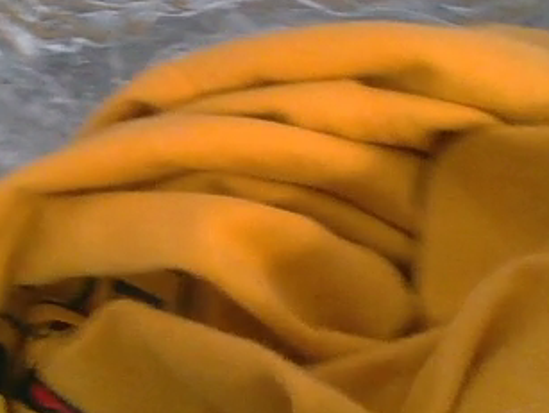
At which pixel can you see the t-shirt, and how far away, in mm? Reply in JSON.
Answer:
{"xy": [401, 274], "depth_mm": 128}

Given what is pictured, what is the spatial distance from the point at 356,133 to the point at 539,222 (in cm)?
3.3

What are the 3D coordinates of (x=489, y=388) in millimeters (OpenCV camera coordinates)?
(24, 20, 82)

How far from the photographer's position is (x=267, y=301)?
10.6 centimetres

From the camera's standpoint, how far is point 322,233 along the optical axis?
0.379 feet

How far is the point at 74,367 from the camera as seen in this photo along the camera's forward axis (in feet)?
0.371

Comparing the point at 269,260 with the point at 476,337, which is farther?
the point at 269,260

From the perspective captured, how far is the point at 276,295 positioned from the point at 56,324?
4.6cm

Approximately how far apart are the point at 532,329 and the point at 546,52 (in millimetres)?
56

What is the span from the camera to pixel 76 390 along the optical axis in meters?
0.113

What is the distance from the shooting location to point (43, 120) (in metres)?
0.188

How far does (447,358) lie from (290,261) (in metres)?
0.032

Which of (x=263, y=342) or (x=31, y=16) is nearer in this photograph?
(x=263, y=342)

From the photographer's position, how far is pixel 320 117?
4.81 inches

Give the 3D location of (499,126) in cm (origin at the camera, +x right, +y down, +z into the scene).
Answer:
(3.8, -1.4, 12.1)

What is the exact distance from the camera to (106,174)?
0.114 metres

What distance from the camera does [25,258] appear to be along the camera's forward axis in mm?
120
